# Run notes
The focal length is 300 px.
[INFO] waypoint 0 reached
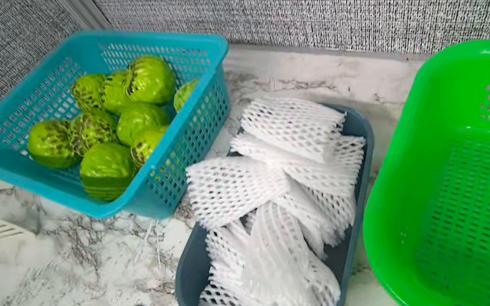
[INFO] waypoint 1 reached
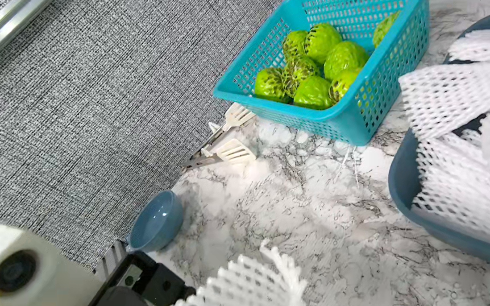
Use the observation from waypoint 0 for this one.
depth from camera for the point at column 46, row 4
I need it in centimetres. The depth is 75.5 centimeters.
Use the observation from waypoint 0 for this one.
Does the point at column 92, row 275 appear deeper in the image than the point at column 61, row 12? no
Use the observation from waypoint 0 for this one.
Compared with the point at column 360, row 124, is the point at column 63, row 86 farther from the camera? yes
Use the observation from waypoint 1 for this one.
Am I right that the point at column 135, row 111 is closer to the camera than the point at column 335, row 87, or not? no
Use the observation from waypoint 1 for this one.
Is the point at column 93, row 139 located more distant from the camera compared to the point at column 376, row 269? yes
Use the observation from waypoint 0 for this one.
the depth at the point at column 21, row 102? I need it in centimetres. The point at column 21, row 102 sits about 56.6 centimeters away.
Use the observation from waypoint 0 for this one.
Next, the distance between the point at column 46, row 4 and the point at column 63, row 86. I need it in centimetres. It's about 26.4 centimeters.
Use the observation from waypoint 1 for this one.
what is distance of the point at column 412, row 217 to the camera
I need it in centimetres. 23.2 centimeters or so.
